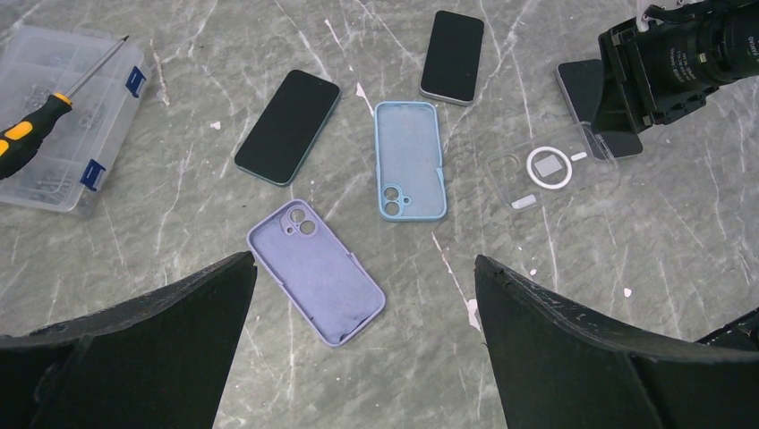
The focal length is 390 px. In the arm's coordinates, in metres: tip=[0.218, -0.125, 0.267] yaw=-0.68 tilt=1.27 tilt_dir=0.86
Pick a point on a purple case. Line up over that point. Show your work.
Purple case: pixel (336, 295)
Going straight down, the gripper lands at: (350, 328)
Offset right in the image: about -0.015 m
Offset up in the image: about 0.033 m
Image right, in the arm's axes = (cos(yaw), sin(yaw)) = (cos(-0.68), sin(-0.68)) = (0.778, -0.629)
Image up, in the arm's axes = (-sin(yaw), cos(yaw)) = (0.629, 0.778)
Move = offset right * image right + offset up * image up = -0.015 * (0.778, -0.629) + 0.033 * (0.629, 0.778) = (0.009, 0.035) m
New position = tip + move = (0.218, -0.125) + (0.009, 0.035) = (0.227, -0.090) m
Distance to move = sqrt(0.009^2 + 0.035^2) = 0.036 m
Lined up before the move (within 0.02 m)? 0.036 >= 0.02, so no
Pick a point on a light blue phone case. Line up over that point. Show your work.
Light blue phone case: pixel (406, 131)
Going straight down, the gripper lands at: (350, 328)
Offset right in the image: about 0.060 m
Offset up in the image: about 0.228 m
Image right, in the arm's axes = (cos(yaw), sin(yaw)) = (cos(-0.68), sin(-0.68)) = (0.778, -0.629)
Image up, in the arm's axes = (-sin(yaw), cos(yaw)) = (0.629, 0.778)
Move = offset right * image right + offset up * image up = 0.060 * (0.778, -0.629) + 0.228 * (0.629, 0.778) = (0.190, 0.140) m
New position = tip + move = (0.218, -0.125) + (0.190, 0.140) = (0.408, 0.015) m
Distance to move = sqrt(0.190^2 + 0.140^2) = 0.236 m
Lined up before the move (within 0.02 m)? 0.236 >= 0.02, so no
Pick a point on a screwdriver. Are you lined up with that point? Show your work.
Screwdriver: pixel (22, 138)
Going straight down, the gripper lands at: (350, 328)
Offset right in the image: about -0.315 m
Offset up in the image: about 0.161 m
Image right, in the arm's axes = (cos(yaw), sin(yaw)) = (cos(-0.68), sin(-0.68)) = (0.778, -0.629)
Image up, in the arm's axes = (-sin(yaw), cos(yaw)) = (0.629, 0.778)
Move = offset right * image right + offset up * image up = -0.315 * (0.778, -0.629) + 0.161 * (0.629, 0.778) = (-0.144, 0.323) m
New position = tip + move = (0.218, -0.125) + (-0.144, 0.323) = (0.074, 0.198) m
Distance to move = sqrt((-0.144)^2 + 0.323^2) = 0.354 m
Lined up (within 0.02 m)? 0.354 >= 0.02, so no
